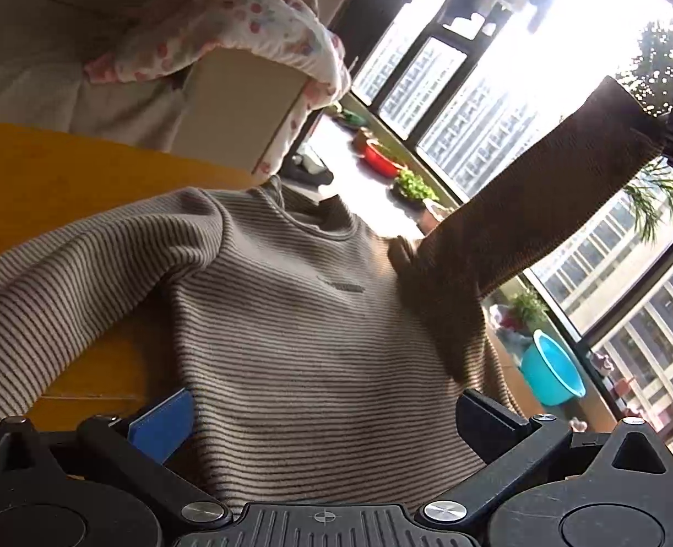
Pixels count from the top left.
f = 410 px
the spot at column 122, row 243 or the spot at column 394, row 173 nearer camera:
spot at column 122, row 243
sensor-to-spot at column 427, row 125 distance (feet):
10.0
line length the spot at column 471, row 41 to the spot at column 502, row 36 (feet):
0.9
camera depth of the spot at column 471, row 41 (feet):
8.8
